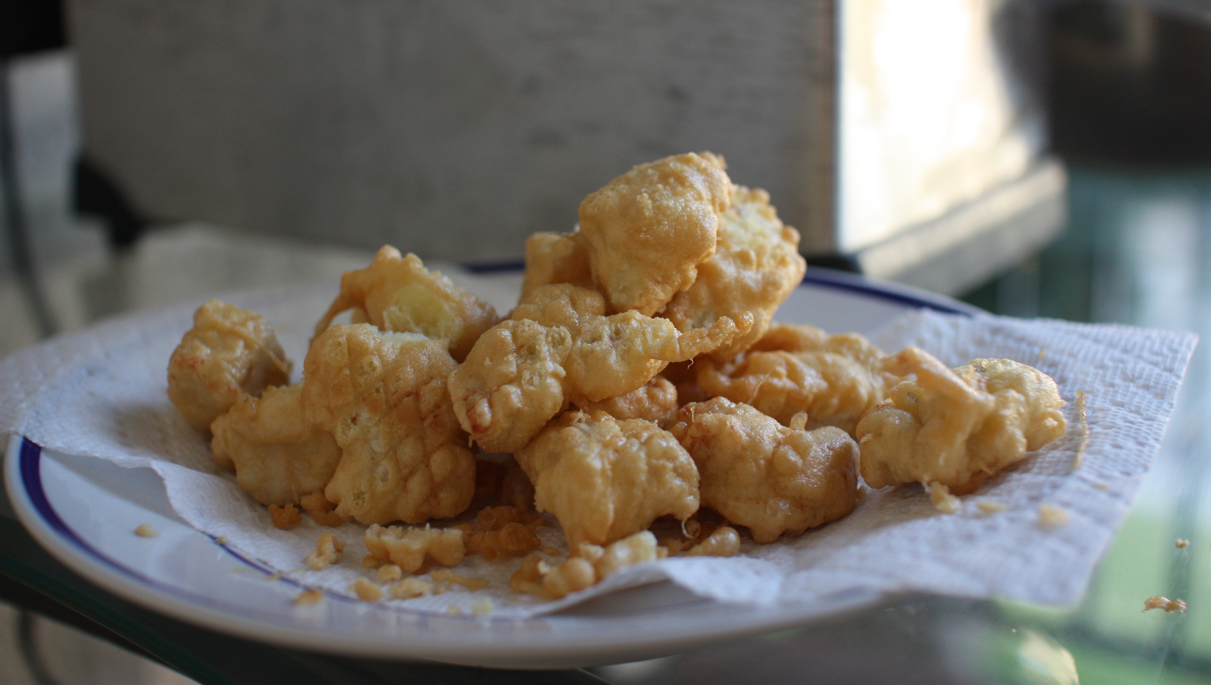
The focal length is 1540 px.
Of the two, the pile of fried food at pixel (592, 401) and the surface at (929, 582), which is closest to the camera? the surface at (929, 582)
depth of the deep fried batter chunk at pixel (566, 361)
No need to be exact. 32 centimeters
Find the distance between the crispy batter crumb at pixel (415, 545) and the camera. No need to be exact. 30 centimeters
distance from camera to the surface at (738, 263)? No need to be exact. 34 centimeters
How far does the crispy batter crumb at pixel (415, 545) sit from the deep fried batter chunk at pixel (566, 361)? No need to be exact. 5 centimeters
